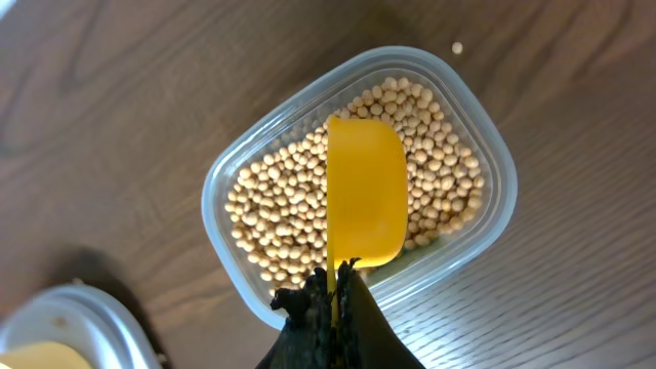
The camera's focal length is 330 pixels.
Query: Actual length of the yellow scoop at pixel <367, 179>, please. Measure in mm.
Result: 53 millimetres
Query: How wide is the yellow scoop at pixel <367, 179>, for grasping purposes (mm)?
Result: 28 millimetres
Query: Depth to the yellow scoop at pixel <367, 179>, please. Measure in mm.
Result: 115 millimetres
